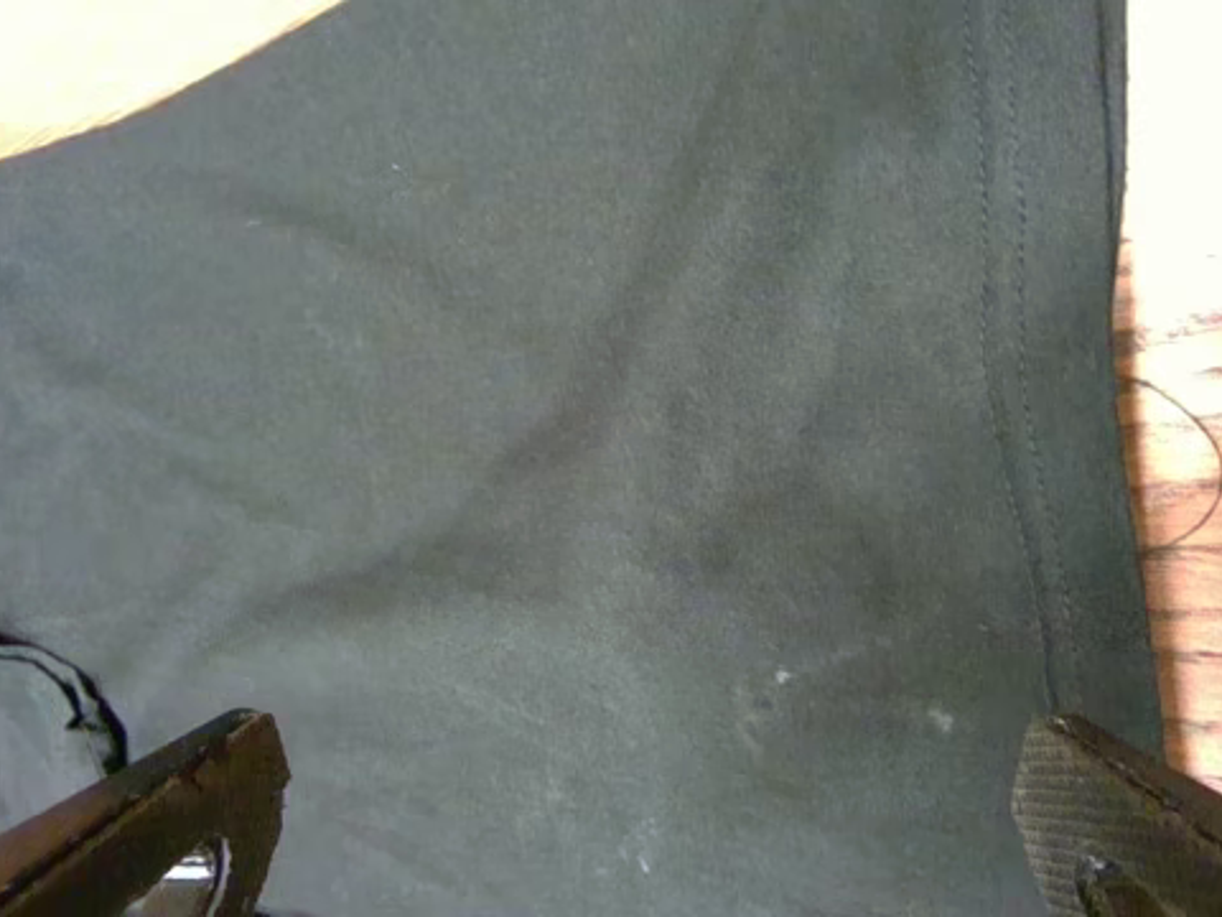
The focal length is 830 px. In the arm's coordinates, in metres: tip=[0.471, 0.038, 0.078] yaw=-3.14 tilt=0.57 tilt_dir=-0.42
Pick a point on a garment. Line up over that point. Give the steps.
Garment: at (495, 390)
Where the gripper would land: (865, 556)
Offset right in the picture ≈ -0.098 m
Offset up in the picture ≈ 0.026 m
Picture right, in the arm's axes = (cos(yaw), sin(yaw)) = (cos(-3.14), sin(-3.14)) = (-1.000, -0.002)
Picture up, in the arm's axes = (-sin(yaw), cos(yaw)) = (0.002, -1.000)
Move = offset right × picture right + offset up × picture up = -0.098 × (-1.000, -0.002) + 0.026 × (0.002, -1.000) = (0.098, -0.026) m
Goal = tip + move = (0.471, 0.038) + (0.098, -0.026) = (0.569, 0.012) m
Length of the move = √(0.098² + (-0.026)²) = 0.101 m
Already lined up (within 0.02 m)? 0.101 ≥ 0.02, so no
